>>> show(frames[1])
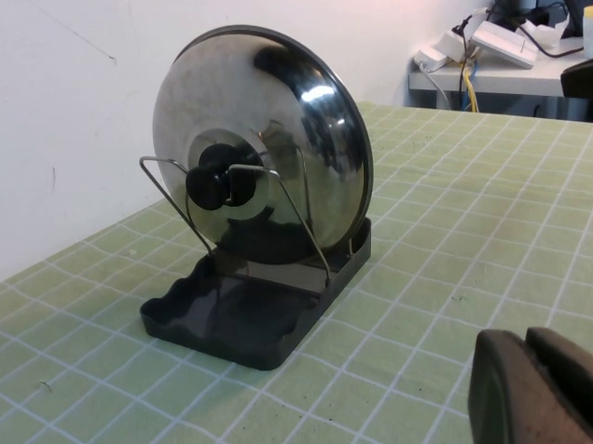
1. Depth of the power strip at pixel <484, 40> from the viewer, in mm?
Around 1237 millimeters
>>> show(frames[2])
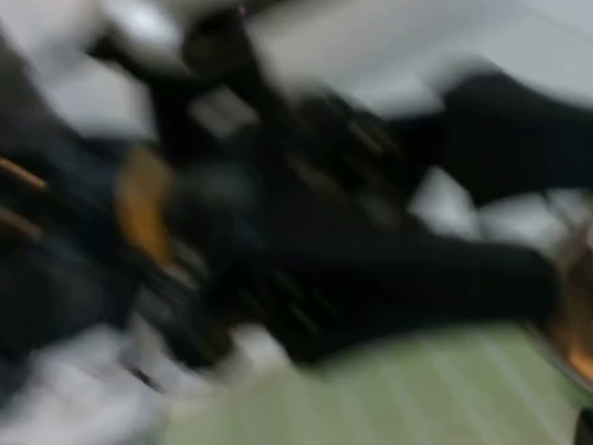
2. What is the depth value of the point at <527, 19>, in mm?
Around 1112 millimeters
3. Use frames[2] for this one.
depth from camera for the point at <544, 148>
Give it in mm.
Around 204 millimeters
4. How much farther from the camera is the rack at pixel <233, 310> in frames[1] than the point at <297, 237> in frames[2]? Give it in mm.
328 millimeters
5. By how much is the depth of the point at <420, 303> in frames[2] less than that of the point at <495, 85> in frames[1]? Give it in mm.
1016 millimeters
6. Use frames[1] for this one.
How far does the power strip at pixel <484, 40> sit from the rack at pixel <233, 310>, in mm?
Around 984 millimeters
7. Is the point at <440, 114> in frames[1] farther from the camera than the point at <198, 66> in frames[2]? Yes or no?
Yes
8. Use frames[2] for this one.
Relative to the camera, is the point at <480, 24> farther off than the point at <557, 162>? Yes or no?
Yes
